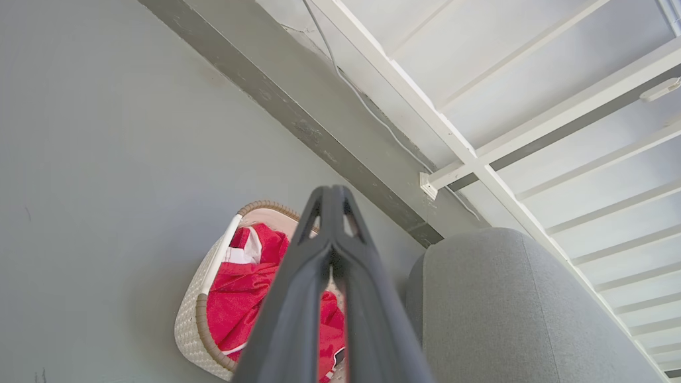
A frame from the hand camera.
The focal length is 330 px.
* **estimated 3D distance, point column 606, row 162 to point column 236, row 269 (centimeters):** 96.2
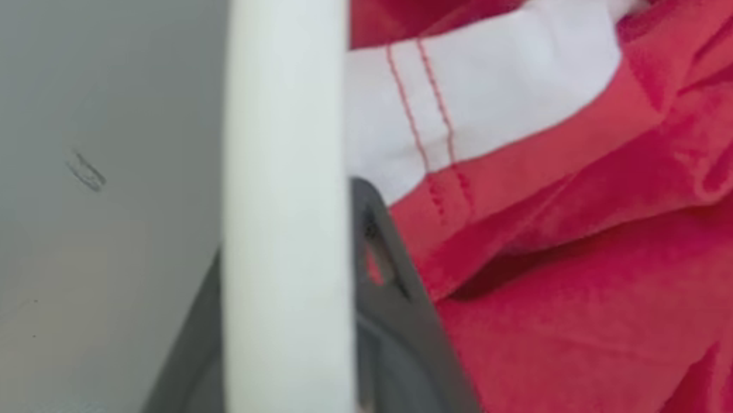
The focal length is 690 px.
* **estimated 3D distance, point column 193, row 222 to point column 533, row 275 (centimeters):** 24.5
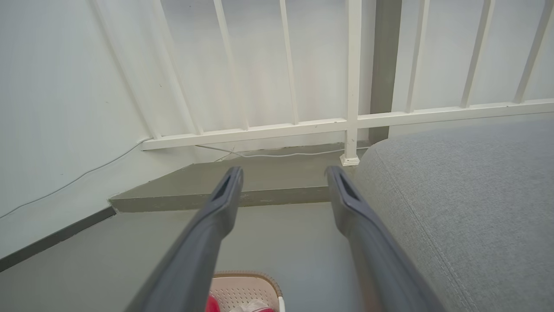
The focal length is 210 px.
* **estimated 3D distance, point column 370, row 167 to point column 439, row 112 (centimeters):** 48.6
